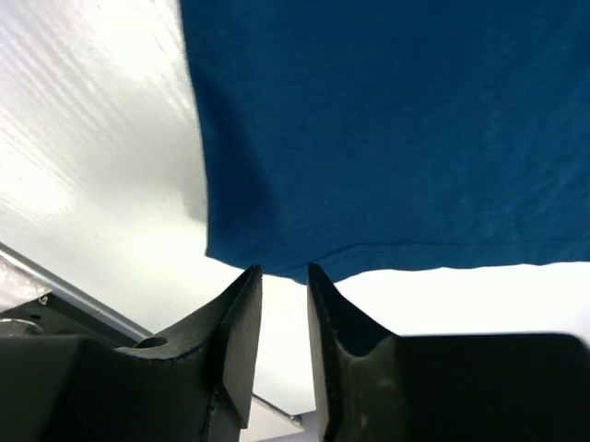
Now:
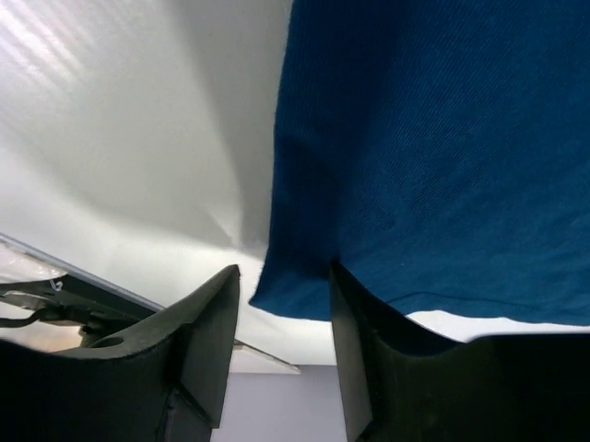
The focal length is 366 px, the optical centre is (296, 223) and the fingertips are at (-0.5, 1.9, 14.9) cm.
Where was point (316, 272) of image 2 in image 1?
[257, 221]
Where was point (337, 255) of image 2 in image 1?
[269, 193]
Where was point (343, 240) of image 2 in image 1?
[267, 176]
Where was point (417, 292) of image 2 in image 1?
[354, 243]
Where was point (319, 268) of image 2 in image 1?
[258, 213]
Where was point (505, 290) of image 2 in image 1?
[424, 224]
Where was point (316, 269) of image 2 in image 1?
[256, 215]
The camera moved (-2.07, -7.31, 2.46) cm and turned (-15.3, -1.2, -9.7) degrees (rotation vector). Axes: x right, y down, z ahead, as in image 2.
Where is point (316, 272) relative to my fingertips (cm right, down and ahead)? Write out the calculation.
Same point in image 1: (257, 221)
Lens distortion: small
With the camera's turn undone = (257, 221) rotated by (15.3, 1.2, 9.7) degrees = (273, 115)
Disparity in y = 115 - 272 = -157 px
Pixels from centre = 115 - 223 = -108 px
Depth = (focal length × move down - pixels from centre × move ahead) / disparity = (366 × (-7.31) - (-108) × 2.46) / (-157) = (-2675.46 - (-265.68)) / (-157) = -2409.78 / (-157) = 15.3 cm
Right of the camera = (x - centre x) × depth / focal length = (316 - 296) × 15.3 / 366 = 0.8 cm
Down from the camera = (y - centre y) × depth / focal length = (272 - 223) × 15.3 / 366 = 2.0 cm
Offset = (right, down, depth) - fingertips = (0.8, 2.0, 15.3) - (-0.5, 1.9, 14.9) = (1.3, 0.1, 0.4) cm
Between the fingers? yes
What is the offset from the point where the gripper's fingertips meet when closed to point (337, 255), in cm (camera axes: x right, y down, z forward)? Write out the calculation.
Same point in image 1: (269, 193)
Lens distortion: small
With the camera's turn undone = (269, 193) rotated by (15.3, 1.2, 9.7) degrees = (290, 87)
Disparity in y = 87 - 255 = -168 px
Pixels from centre = 87 - 223 = -136 px
Depth = (focal length × move down - pixels from centre × move ahead) / disparity = (366 × (-7.31) - (-136) × 2.46) / (-168) = (-2675.46 - (-334.56)) / (-168) = -2340.9 / (-168) = 13.9 cm
Right of the camera = (x - centre x) × depth / focal length = (337 - 296) × 13.9 / 366 = 1.6 cm
Down from the camera = (y - centre y) × depth / focal length = (255 - 223) × 13.9 / 366 = 1.2 cm
Offset = (right, down, depth) - fingertips = (1.6, 1.2, 13.9) - (-0.5, 1.9, 14.9) = (2.1, -0.7, -1.0) cm
Between the fingers? maybe
